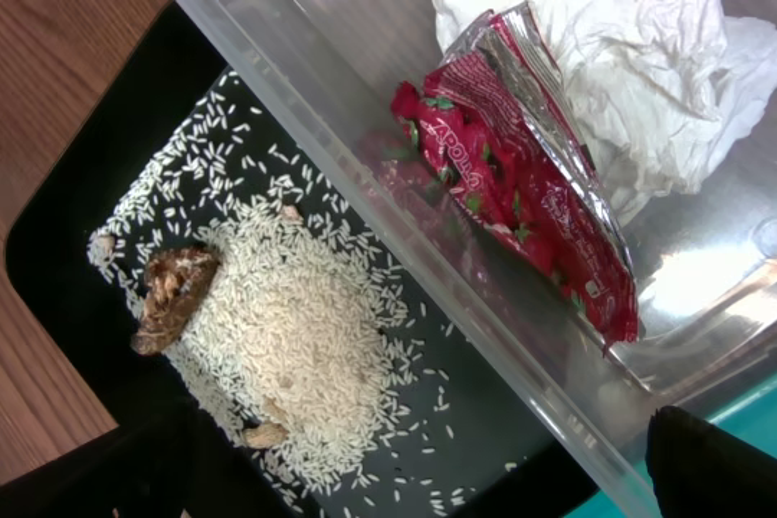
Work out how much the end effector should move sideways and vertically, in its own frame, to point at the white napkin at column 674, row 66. 9 cm to the right, 6 cm up
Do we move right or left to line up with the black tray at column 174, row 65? left
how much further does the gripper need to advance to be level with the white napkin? about 10 cm
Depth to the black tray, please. about 22 cm
